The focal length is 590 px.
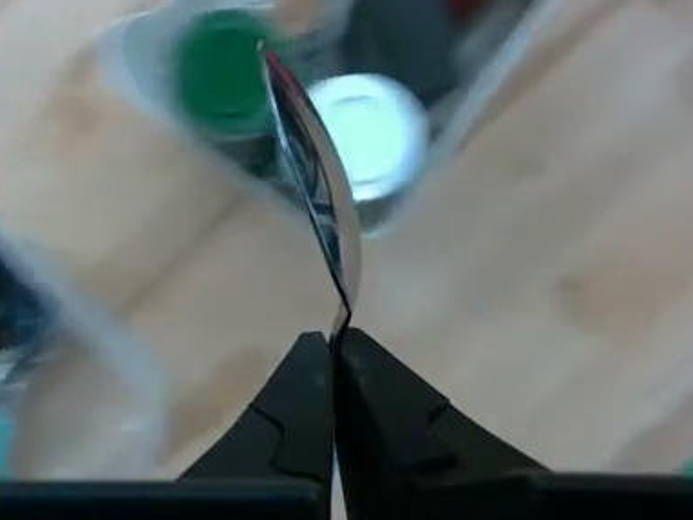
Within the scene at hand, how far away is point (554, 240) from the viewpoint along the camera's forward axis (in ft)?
1.090

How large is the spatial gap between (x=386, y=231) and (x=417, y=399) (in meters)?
0.245

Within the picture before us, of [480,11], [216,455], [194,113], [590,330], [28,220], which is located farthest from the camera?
[590,330]

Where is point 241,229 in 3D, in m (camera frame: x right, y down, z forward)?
(-0.057, -0.017, 0.311)

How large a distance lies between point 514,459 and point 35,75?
32.1 cm

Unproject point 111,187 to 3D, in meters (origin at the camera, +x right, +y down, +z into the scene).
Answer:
(-0.127, -0.039, 0.301)

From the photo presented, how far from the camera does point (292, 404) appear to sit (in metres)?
0.075

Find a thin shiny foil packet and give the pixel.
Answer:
[319, 176]

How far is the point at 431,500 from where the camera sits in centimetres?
5.6

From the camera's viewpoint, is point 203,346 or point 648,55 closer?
point 203,346

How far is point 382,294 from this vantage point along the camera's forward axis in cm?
32.0

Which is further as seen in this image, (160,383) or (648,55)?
(648,55)

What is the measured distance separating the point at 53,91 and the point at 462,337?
0.258m

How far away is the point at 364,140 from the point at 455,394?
17.2 centimetres

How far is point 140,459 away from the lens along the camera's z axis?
30.3 cm

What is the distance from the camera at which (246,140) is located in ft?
0.676

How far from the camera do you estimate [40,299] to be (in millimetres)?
257

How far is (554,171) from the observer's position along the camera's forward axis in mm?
332
